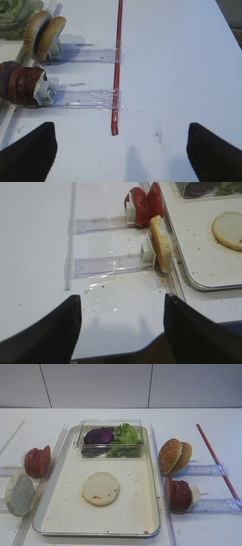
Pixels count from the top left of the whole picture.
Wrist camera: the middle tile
Left of the end effector or right of it, where's the tomato slices near column 145, row 205?
(A) left
(B) right
Answer: (B)
I want to know how far the tomato slices near column 145, row 205 is from the camera.
(A) 0.339 m
(B) 0.172 m
Answer: (A)
in my own camera frame should I move up or down so I'm pointing straight at the tomato slices near column 145, row 205
(A) up
(B) down
Answer: (A)
